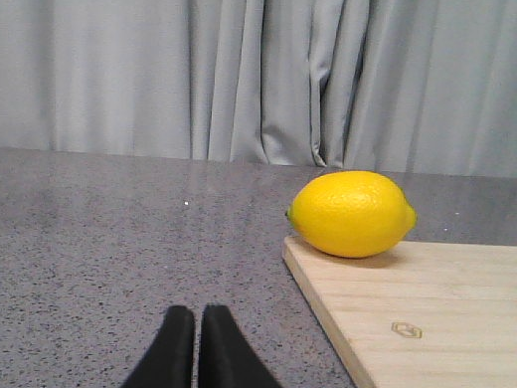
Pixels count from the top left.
In reality, the lemon near (350, 213) is 7.3 cm wide.
Measured from the camera, the lemon near (350, 213) is 34.7 cm away.
